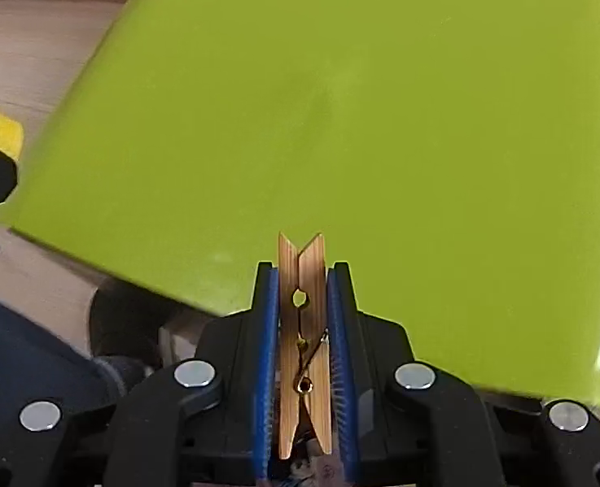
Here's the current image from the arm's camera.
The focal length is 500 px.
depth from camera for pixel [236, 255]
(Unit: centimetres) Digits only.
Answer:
29.0
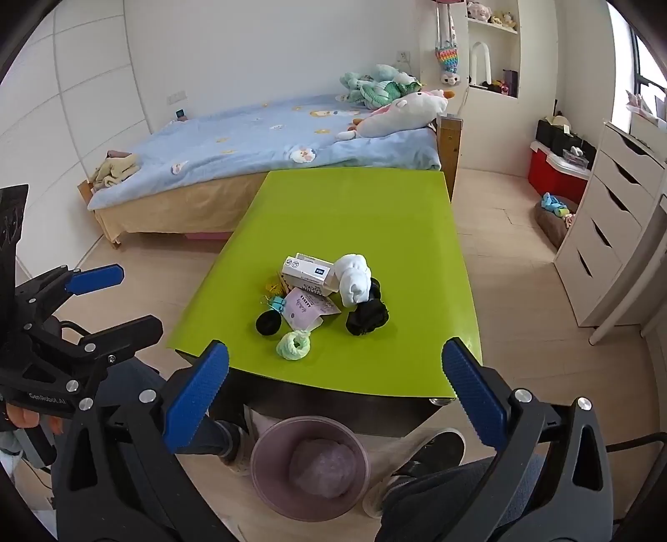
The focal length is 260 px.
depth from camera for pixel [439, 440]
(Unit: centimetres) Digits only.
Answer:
47.0
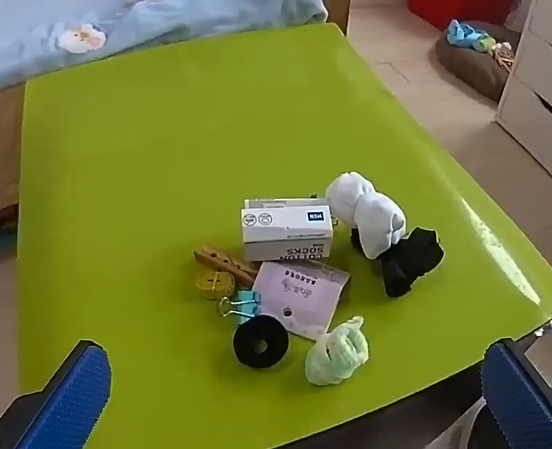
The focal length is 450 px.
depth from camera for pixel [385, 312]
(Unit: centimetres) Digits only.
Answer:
33.7
